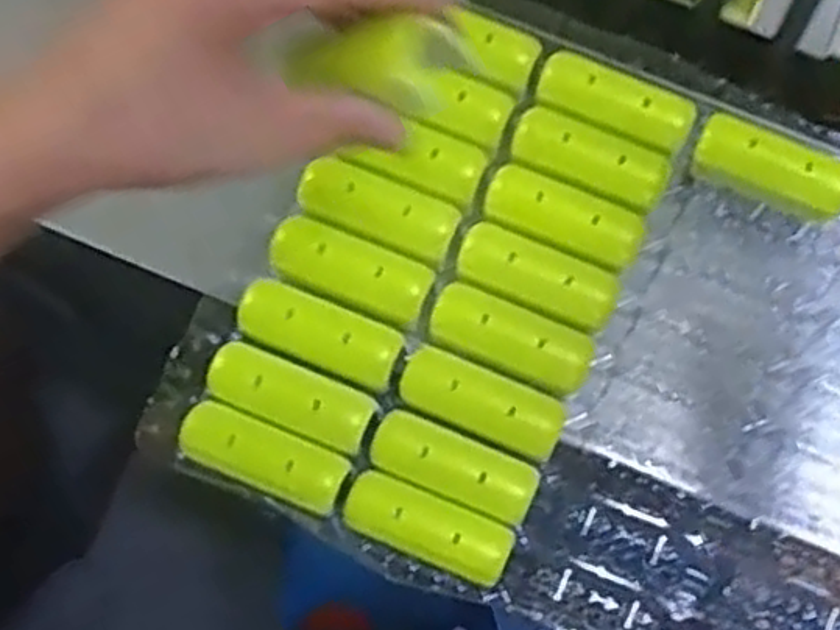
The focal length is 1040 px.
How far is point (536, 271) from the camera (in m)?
0.484
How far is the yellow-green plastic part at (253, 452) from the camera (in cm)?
47.5
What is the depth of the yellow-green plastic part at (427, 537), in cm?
47.0
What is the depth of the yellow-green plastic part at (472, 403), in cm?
47.9
